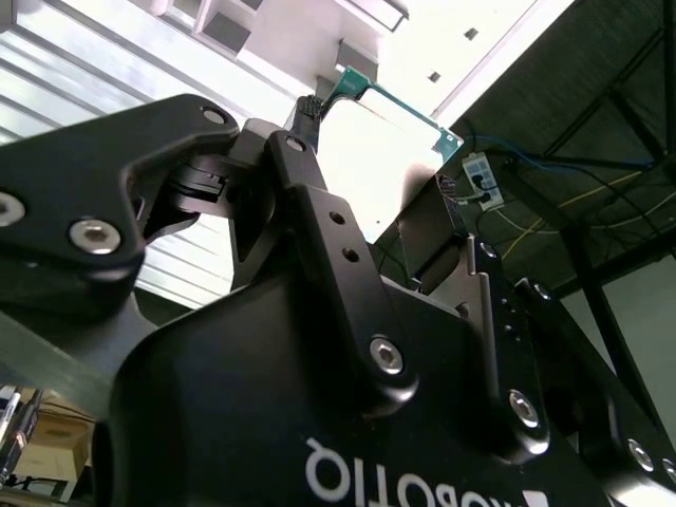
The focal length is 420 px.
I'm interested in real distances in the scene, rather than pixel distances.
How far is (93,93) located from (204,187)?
1.122ft

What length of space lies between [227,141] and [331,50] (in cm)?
25.0

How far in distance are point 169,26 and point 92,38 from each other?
6.8cm

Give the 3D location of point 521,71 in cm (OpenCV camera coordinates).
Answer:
(49.2, -48.0, 110.1)

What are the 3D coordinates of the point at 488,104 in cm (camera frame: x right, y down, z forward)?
(43.2, -41.9, 117.9)

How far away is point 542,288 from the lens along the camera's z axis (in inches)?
5.11

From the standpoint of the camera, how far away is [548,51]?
1.056 meters

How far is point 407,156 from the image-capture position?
0.147m

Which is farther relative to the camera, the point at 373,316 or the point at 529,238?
the point at 529,238

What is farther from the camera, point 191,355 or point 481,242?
point 481,242

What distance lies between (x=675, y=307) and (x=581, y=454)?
127.5cm

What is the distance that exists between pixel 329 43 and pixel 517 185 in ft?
3.979

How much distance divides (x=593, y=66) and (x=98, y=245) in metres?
1.320

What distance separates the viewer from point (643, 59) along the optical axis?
40.64 inches

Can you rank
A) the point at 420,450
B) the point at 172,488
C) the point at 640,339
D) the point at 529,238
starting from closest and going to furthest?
the point at 172,488 < the point at 420,450 < the point at 640,339 < the point at 529,238

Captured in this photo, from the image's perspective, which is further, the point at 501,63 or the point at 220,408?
the point at 501,63

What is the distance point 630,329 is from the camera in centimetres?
113.2

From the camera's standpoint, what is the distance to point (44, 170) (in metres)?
0.066

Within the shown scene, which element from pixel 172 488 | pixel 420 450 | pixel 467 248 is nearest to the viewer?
pixel 172 488

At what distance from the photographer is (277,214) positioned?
99mm

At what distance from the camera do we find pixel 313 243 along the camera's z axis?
83mm

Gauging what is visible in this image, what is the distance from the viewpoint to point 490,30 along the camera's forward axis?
0.303 metres

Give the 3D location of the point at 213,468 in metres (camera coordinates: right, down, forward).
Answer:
(-0.015, 0.027, 0.052)
